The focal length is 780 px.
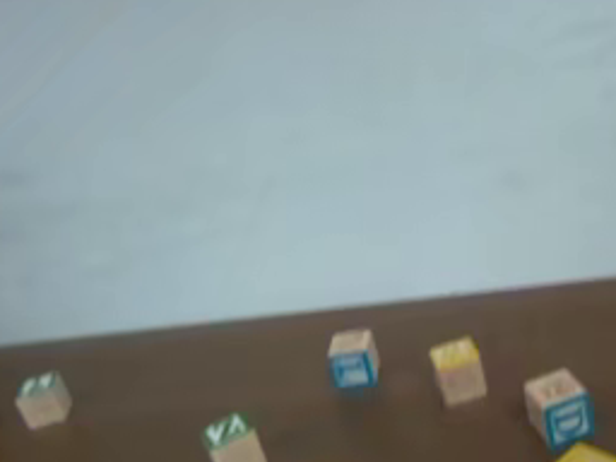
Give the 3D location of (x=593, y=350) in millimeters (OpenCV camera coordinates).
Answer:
(205, 86, 536)

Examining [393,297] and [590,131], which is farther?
[393,297]

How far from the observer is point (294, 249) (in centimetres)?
71.2

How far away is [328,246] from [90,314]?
27.1 cm

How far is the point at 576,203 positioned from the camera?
610 millimetres

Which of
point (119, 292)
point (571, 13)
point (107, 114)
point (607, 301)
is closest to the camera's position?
point (571, 13)

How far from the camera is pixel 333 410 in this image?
56.8 cm

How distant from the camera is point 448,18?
0.58 metres

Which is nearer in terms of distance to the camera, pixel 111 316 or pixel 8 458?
pixel 8 458

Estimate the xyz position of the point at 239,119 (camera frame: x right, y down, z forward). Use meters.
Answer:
(-0.054, -0.092, 0.676)

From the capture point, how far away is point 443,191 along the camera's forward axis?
64.3cm

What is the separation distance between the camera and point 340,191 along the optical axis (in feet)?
2.21

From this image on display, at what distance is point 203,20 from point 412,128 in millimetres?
186

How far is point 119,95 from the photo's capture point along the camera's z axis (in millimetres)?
703

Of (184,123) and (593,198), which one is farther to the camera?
(184,123)

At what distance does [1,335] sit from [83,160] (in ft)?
0.81

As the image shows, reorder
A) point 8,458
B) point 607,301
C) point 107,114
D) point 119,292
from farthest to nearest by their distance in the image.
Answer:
point 119,292 → point 107,114 → point 8,458 → point 607,301

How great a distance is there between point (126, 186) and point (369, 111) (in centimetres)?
24.1

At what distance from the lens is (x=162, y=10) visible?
65.9 cm

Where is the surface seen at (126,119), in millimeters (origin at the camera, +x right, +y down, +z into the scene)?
(-152, -95, 711)

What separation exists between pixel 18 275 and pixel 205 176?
0.25m

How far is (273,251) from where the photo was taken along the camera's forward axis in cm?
72.1

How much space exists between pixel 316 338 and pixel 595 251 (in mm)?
249
